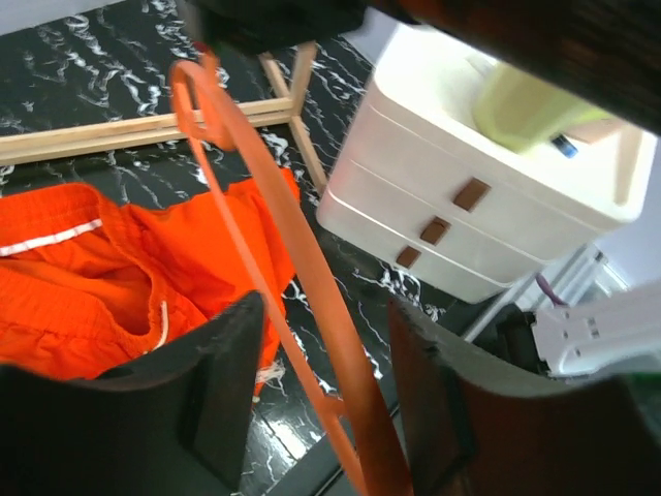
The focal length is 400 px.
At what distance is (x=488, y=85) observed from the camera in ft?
1.11

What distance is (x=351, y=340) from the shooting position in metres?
0.11

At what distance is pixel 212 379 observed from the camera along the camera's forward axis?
0.08 metres

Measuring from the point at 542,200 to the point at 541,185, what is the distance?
20 millimetres

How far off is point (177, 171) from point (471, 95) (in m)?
0.38

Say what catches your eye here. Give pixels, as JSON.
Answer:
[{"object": "hanger", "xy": [263, 197]}]

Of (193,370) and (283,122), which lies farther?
(283,122)

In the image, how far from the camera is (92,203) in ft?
1.51

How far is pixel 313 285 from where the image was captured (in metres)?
0.12

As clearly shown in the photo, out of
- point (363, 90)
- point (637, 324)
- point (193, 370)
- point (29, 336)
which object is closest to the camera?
point (193, 370)

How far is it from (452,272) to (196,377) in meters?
0.48

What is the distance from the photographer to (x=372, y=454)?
10.5cm

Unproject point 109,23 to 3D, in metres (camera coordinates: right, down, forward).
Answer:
(-0.348, -0.358, 0.623)

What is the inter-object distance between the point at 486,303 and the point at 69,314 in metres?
0.52

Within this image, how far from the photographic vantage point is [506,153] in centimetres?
35.1

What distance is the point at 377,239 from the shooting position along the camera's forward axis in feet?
1.74

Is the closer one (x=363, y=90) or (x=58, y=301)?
(x=58, y=301)

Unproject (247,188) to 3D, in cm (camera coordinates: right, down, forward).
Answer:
(-11.3, -8.4, 53.6)
